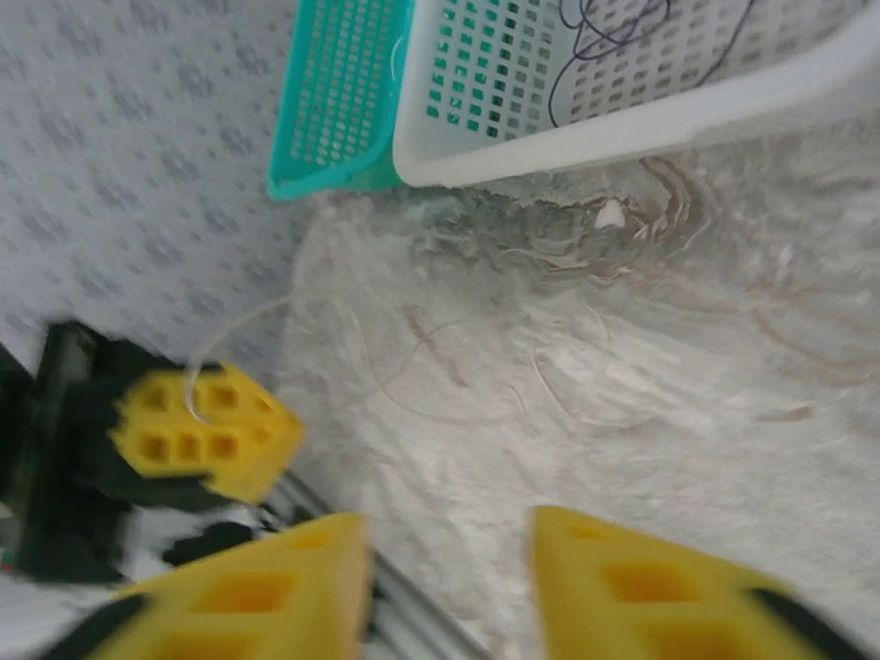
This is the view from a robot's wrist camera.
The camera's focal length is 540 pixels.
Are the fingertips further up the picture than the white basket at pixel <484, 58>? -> No.
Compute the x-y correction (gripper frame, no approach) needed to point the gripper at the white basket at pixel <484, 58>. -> The gripper should go 2.8 cm to the right and 8.4 cm up.
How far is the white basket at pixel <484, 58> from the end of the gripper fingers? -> About 32.9 cm straight-line.
